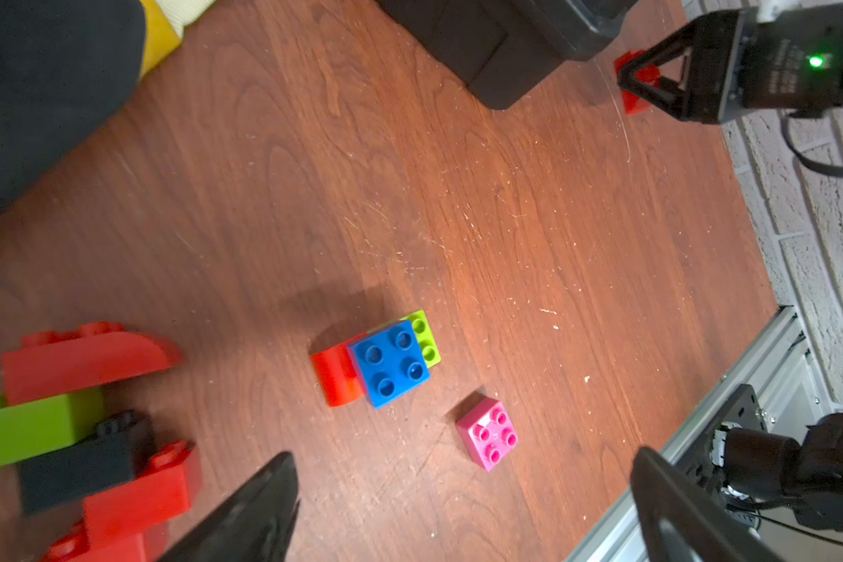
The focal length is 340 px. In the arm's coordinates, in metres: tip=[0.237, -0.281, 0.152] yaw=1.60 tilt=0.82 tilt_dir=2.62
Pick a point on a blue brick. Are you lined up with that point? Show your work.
Blue brick: at (389, 362)
Spot straight below the gripper: (384, 409)
Error right in the image: about 0.002 m
Error up in the image: about 0.021 m
Image right, in the arm's axes = (cos(yaw), sin(yaw)) = (cos(1.60), sin(1.60)) = (-0.029, 1.000)
Image up, in the arm's axes = (-sin(yaw), cos(yaw)) = (-1.000, -0.029)
Move = error right * image right + error up * image up = 0.002 * (-0.029, 1.000) + 0.021 * (-1.000, -0.029) = (-0.021, 0.001) m
Goal = tip + move = (0.237, -0.281) + (-0.021, 0.001) = (0.216, -0.280) m
Length of the move = sqrt((-0.021)^2 + 0.001^2) = 0.021 m
Lined up (within 0.02 m)? 0.021 >= 0.02, so no
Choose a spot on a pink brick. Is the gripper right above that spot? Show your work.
Pink brick: at (488, 433)
Spot straight below the gripper: (384, 409)
Error right in the image: about 0.083 m
Error up in the image: about -0.027 m
Image right, in the arm's axes = (cos(yaw), sin(yaw)) = (cos(1.60), sin(1.60)) = (-0.029, 1.000)
Image up, in the arm's axes = (-sin(yaw), cos(yaw)) = (-1.000, -0.029)
Move = error right * image right + error up * image up = 0.083 * (-0.029, 1.000) + (-0.027) * (-1.000, -0.029) = (0.025, 0.084) m
Goal = tip + move = (0.237, -0.281) + (0.025, 0.084) = (0.262, -0.197) m
Length of the move = sqrt(0.025^2 + 0.084^2) = 0.088 m
Lined up (within 0.02 m)? 0.088 >= 0.02, so no
